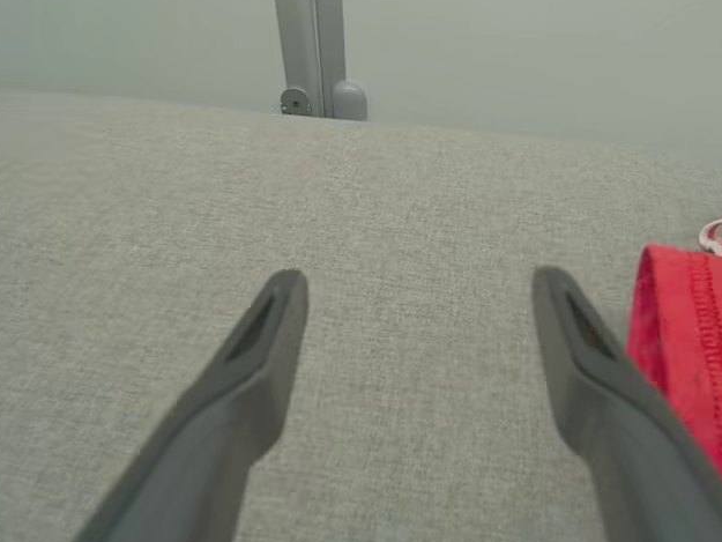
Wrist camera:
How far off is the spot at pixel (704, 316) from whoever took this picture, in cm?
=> The spot at pixel (704, 316) sits about 15.8 cm away.
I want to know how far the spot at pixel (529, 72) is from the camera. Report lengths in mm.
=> The depth is 600 mm.
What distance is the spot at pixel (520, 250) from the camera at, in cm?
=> Around 24.7 cm.
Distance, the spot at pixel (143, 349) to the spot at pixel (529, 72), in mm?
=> I'd say 531 mm.
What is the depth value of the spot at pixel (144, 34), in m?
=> Looks like 0.651 m.
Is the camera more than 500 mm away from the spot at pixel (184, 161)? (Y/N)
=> N
